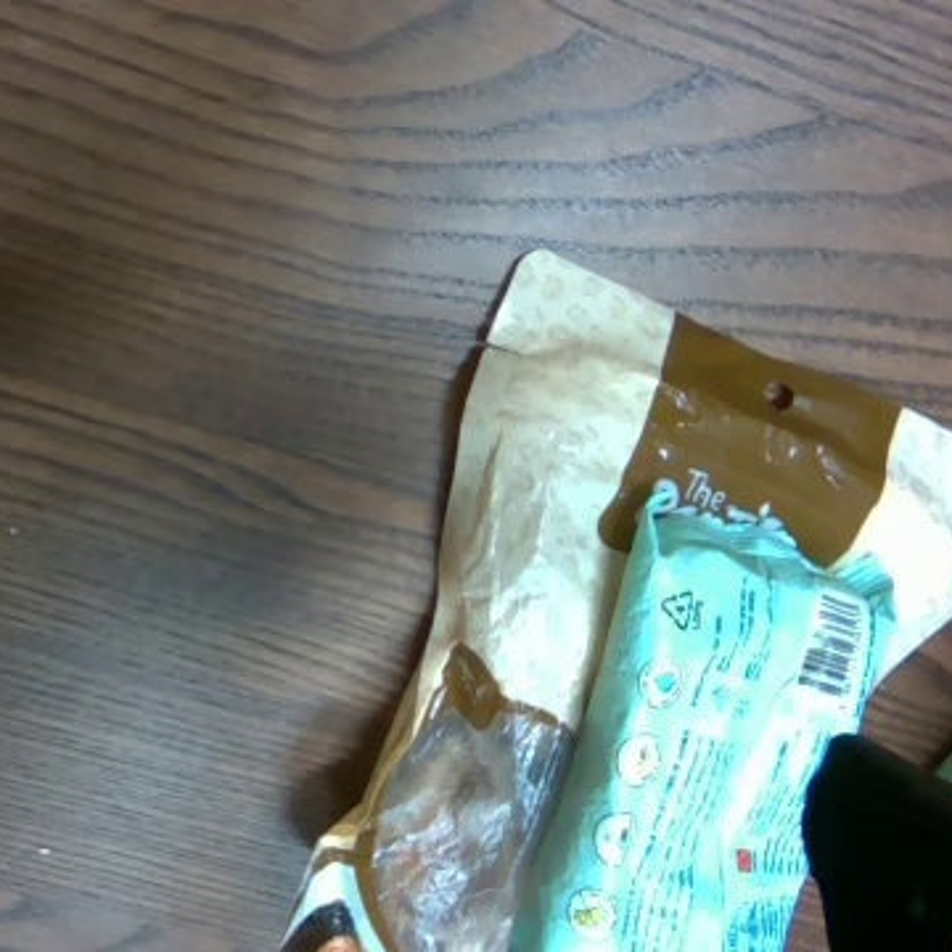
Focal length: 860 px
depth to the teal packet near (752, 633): 205 mm
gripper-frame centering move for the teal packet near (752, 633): right by 96 mm; down by 52 mm
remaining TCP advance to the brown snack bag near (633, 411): 129 mm
